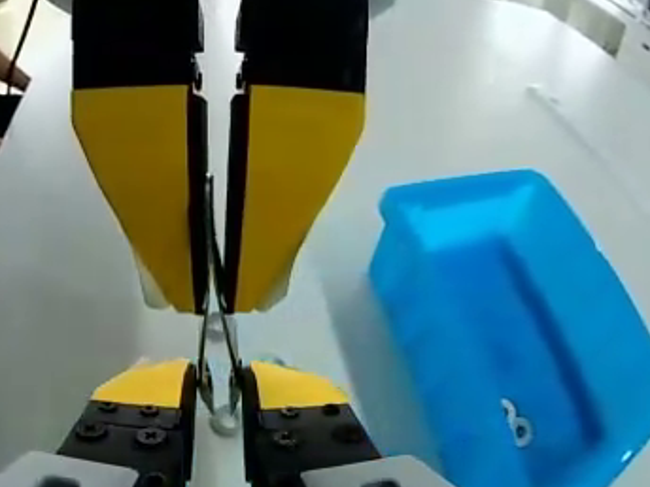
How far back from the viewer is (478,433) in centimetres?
13.5

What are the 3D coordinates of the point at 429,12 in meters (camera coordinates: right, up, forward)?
(0.202, 0.379, 0.589)

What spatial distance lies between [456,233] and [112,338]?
0.622 feet

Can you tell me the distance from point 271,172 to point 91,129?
3.2 cm

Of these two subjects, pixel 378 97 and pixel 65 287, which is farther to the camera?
pixel 378 97

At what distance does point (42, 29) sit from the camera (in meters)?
1.897

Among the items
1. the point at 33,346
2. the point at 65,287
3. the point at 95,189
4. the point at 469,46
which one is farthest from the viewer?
the point at 469,46

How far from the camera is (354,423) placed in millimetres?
82

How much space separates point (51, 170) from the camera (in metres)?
0.221

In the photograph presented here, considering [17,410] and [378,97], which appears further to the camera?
[378,97]

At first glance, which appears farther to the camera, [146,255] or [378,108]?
[378,108]

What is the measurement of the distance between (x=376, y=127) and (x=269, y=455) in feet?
0.924

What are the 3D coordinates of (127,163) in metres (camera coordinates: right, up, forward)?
(-0.033, 0.013, 0.060)

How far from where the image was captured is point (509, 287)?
0.742ft

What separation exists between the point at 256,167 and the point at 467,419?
0.133m

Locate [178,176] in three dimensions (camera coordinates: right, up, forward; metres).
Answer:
(-0.025, 0.011, 0.064)

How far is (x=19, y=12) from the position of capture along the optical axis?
215.1cm

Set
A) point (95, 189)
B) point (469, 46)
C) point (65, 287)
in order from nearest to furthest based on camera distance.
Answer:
point (65, 287), point (95, 189), point (469, 46)

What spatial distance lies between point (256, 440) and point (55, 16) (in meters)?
3.231

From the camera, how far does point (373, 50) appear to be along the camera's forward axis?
16.59 inches

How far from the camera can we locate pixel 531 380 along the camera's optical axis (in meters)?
0.188

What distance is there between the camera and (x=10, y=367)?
138mm
